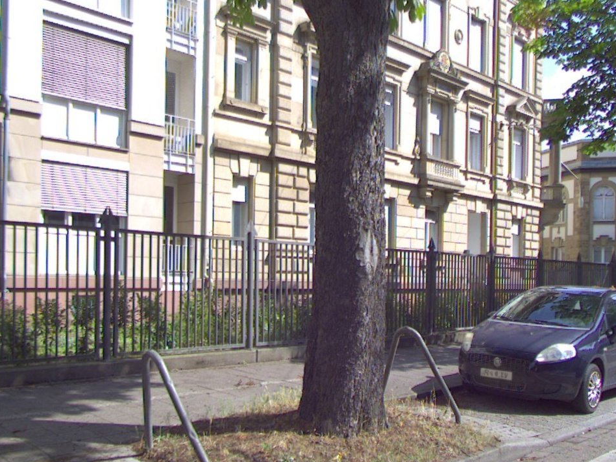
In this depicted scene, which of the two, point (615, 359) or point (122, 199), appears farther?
point (122, 199)

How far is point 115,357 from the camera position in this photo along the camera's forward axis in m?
8.69

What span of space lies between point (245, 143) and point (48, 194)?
18.9 ft

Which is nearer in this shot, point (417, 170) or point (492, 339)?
point (492, 339)

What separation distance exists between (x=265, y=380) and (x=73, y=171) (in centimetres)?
829

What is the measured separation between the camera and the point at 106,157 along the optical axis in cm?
1497

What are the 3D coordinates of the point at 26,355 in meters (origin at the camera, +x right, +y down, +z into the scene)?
(-4.25, 1.79, 9.39)

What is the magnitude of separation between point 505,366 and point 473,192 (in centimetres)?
1905

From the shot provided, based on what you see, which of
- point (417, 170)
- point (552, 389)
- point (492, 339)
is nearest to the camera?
point (552, 389)

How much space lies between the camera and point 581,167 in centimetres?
3940

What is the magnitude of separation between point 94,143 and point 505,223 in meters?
18.7

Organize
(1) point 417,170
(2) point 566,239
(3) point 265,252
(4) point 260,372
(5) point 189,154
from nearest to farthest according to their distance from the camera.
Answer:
(4) point 260,372
(3) point 265,252
(5) point 189,154
(1) point 417,170
(2) point 566,239

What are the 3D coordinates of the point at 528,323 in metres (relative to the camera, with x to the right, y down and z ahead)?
(2.78, 1.14, 8.27)

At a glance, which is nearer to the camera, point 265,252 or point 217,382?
point 217,382

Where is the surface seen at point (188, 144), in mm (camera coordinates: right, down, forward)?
(-3119, -2165, 16831)

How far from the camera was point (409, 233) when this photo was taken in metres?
23.3

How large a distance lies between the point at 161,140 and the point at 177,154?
573 mm

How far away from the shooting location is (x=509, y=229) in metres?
28.0

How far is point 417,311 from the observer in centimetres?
1417

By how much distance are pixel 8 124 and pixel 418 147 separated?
14490 mm

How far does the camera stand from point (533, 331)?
801 cm

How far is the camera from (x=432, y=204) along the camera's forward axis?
24687 millimetres

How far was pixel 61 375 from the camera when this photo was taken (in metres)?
7.91
